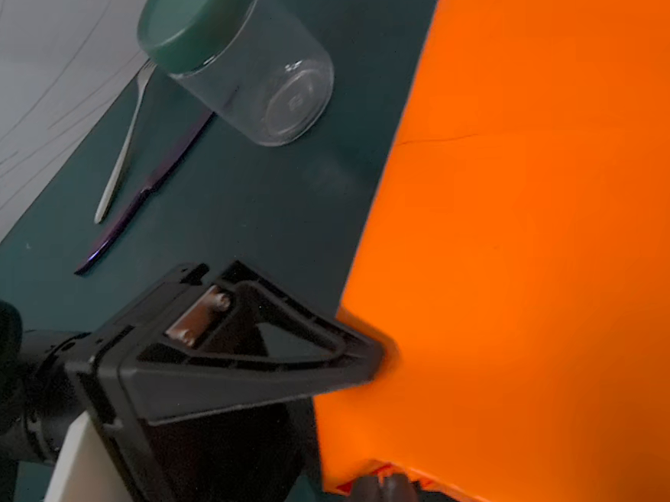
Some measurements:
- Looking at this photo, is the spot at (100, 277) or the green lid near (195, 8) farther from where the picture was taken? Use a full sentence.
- Of the pair the spot at (100, 277) and the green lid near (195, 8), the one farther out is the spot at (100, 277).
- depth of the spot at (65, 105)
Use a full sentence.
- Measured from the camera, the spot at (65, 105) is 602 mm away.
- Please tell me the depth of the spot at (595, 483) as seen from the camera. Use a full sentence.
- Measured from the camera, the spot at (595, 483) is 133 mm away.
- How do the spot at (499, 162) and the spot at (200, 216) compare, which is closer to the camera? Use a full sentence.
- Of the spot at (499, 162) and the spot at (200, 216), the one in front from the camera's view is the spot at (499, 162).
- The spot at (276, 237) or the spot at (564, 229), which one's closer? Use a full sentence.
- Between the spot at (564, 229) and the spot at (276, 237), the one more in the foreground is the spot at (564, 229).
